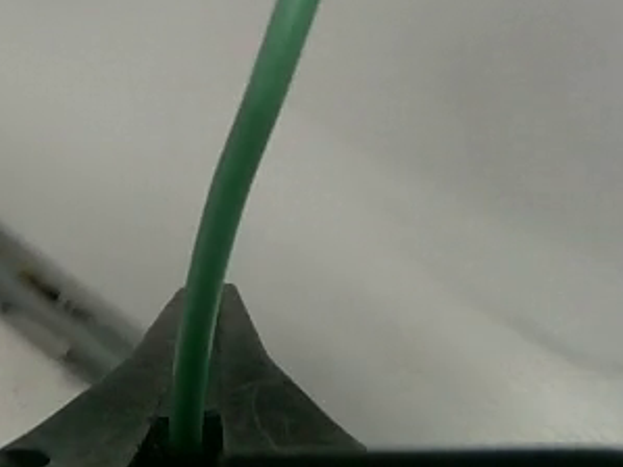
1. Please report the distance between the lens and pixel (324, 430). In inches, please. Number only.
3
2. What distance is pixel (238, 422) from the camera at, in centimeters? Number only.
8
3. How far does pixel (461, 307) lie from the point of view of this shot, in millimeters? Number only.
268
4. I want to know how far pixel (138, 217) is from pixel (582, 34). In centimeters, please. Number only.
17
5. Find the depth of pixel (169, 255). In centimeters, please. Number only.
31
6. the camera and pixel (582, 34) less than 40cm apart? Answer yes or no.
Yes
